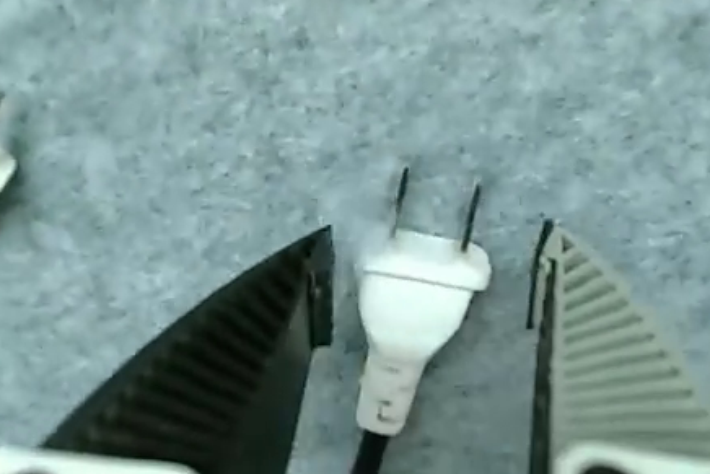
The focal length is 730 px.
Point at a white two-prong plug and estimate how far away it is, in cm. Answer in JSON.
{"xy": [419, 298], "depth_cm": 13.1}
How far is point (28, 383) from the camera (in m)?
0.152
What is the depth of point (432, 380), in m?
0.149
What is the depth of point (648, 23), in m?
0.116
